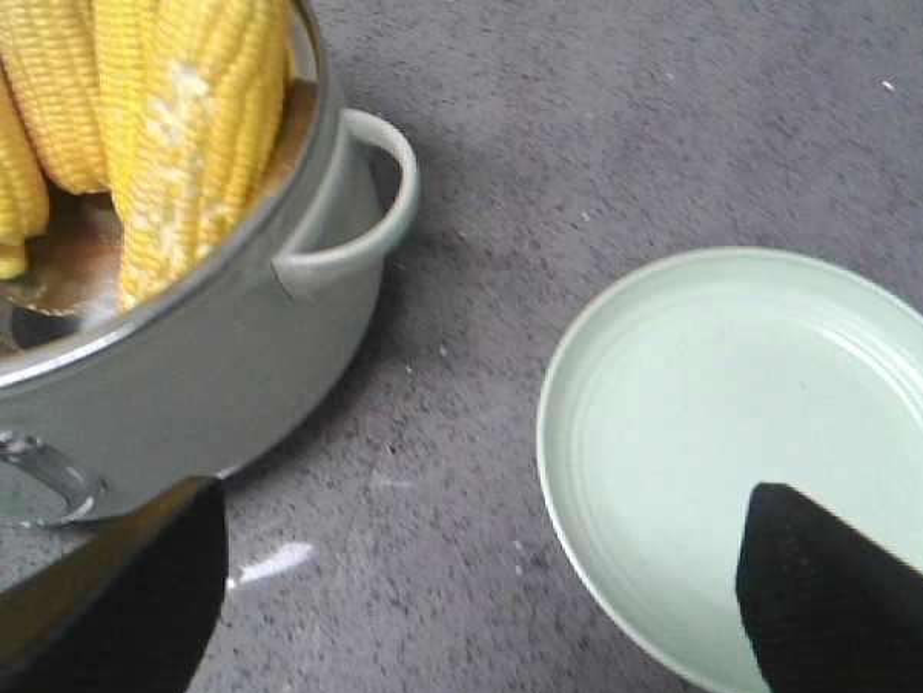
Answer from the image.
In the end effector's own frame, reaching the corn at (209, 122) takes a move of 9.5cm to the left, 4.9cm up and 16.9cm forward.
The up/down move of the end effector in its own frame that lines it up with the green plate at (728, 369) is 6.9cm down.
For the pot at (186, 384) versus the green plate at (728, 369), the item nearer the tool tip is the pot.
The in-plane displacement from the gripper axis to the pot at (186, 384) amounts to 10.4cm to the left and 3.5cm down.
